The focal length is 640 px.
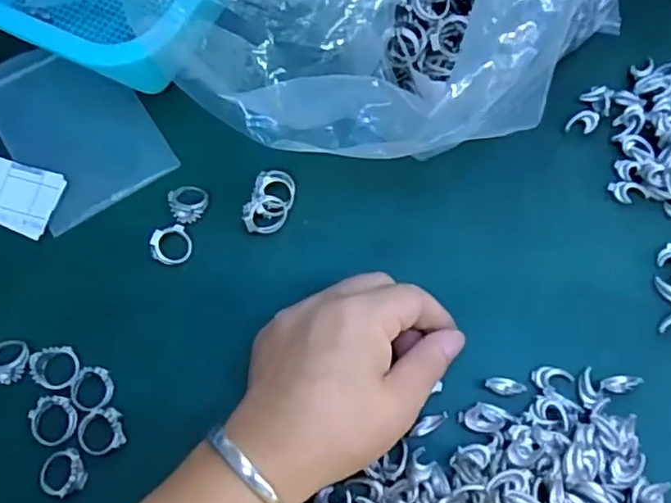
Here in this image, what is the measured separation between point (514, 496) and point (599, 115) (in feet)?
0.722

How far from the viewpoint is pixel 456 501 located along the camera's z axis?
11.37 inches

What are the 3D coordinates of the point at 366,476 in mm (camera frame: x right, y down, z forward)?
(15, 107, 303)

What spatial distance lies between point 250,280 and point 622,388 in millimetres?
197

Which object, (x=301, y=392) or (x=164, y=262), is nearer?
(x=301, y=392)

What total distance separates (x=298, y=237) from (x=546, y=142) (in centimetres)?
15.3

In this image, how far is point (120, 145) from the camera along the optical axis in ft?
1.219

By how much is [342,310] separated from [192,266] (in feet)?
0.367

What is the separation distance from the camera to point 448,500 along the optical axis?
28.9cm

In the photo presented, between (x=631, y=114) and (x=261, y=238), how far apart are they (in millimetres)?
224

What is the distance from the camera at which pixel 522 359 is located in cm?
32.2

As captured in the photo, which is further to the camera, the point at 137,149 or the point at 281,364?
the point at 137,149

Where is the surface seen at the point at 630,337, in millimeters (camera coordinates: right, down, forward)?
(152, 44, 325)

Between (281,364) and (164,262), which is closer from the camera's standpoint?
(281,364)

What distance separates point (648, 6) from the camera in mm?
398

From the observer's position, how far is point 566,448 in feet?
0.942

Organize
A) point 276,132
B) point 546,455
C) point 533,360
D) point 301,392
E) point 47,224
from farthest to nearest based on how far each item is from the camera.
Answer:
point 47,224 > point 533,360 > point 546,455 > point 301,392 > point 276,132

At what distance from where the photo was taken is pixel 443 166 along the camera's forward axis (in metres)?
0.358

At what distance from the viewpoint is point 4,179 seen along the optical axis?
36.2 cm

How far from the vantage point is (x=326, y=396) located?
0.259m

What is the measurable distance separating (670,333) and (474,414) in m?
0.112

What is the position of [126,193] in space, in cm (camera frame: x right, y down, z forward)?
(-11.8, -3.3, 36.0)

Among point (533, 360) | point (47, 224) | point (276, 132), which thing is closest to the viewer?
point (276, 132)
